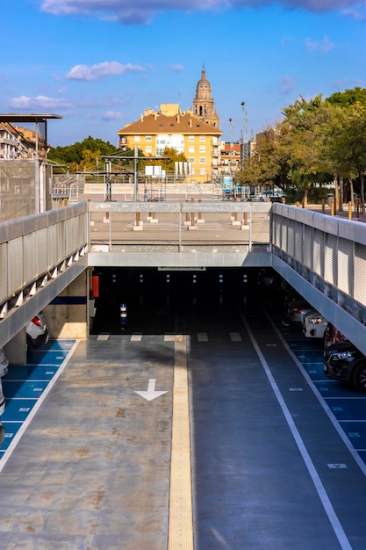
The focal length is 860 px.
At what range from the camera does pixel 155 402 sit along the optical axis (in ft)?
75.2

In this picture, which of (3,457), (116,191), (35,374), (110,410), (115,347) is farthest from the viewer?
(116,191)

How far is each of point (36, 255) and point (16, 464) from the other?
4.53m

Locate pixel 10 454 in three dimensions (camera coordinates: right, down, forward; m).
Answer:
(-3.68, 3.84, 18.38)

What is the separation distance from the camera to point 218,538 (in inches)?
551

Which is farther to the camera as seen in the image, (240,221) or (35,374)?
(240,221)

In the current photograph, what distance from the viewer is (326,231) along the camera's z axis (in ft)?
57.3

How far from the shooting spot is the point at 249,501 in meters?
15.6

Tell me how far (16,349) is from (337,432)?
37.3 feet

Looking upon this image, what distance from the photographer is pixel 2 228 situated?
15102mm

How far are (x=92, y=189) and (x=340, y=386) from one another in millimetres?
54300

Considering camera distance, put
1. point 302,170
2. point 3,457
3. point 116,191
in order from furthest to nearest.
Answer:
point 116,191
point 302,170
point 3,457

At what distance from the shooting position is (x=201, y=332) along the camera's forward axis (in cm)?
3369

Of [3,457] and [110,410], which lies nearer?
[3,457]

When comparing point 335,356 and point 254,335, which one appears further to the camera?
point 254,335

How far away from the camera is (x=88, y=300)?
3234cm

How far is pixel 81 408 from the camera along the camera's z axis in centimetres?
2231

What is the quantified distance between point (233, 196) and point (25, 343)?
49.2 meters

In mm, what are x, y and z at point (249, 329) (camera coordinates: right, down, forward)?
(2673, 2163, 34438)

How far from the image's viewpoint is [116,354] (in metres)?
29.6

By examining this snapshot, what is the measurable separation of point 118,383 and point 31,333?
5290 millimetres

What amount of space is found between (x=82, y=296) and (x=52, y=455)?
47.1 ft

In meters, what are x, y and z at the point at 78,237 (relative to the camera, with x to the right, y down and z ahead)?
(-3.40, -1.21, 27.94)
